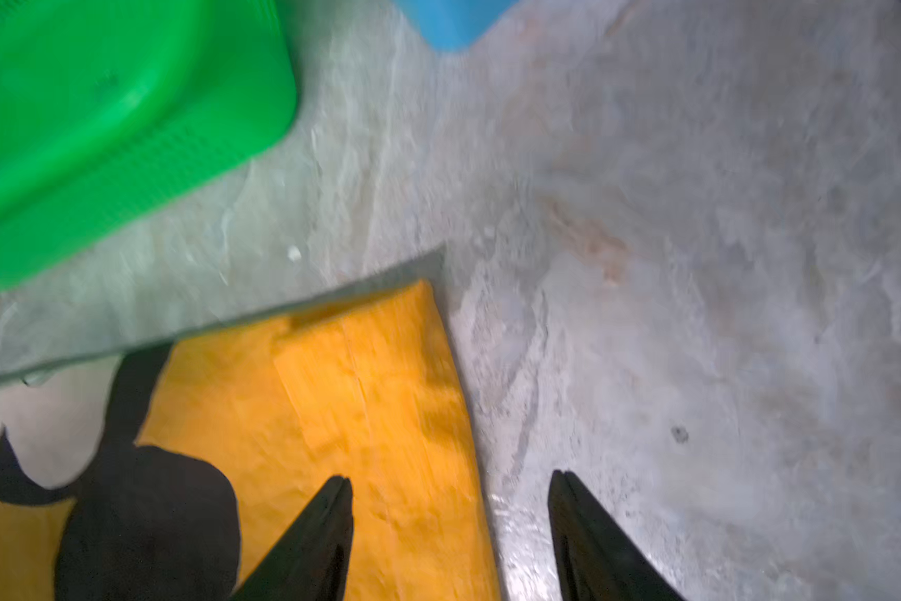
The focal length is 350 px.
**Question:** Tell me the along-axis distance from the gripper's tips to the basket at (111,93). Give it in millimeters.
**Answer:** 103 mm

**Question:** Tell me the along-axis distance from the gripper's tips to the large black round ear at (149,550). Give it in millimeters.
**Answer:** 68 mm

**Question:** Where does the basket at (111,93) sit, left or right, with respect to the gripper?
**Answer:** Left

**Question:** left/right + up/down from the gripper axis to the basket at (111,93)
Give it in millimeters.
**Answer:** 139 mm to the left; 93 mm up

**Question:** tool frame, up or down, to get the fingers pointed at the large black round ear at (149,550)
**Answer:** Down

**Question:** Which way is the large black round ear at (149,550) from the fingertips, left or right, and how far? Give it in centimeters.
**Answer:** 18.6 cm to the left

